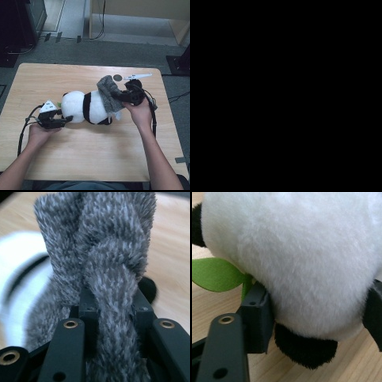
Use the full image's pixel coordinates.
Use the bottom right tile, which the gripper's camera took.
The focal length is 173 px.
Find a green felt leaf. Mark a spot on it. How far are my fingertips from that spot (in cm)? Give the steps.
Where the fingertips would meet: pixel (315, 290), depth ≈ 11.2 cm
Green felt leaf: pixel (210, 273), depth ≈ 10.0 cm
Ahead = object depth − fingertip depth = 10.0 − 11.2 = -1.2 cm
Right of the fingertips ≈ -6.2 cm
Down from the fingertips ≈ -1.0 cm
Total distance = √(ahead² + right² + down²) = √((-1.2)² + (-6.2)² + (-1.0)²) = 6.4 cm
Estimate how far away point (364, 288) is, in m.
0.082
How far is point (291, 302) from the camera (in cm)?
8.2
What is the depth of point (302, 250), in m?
0.073
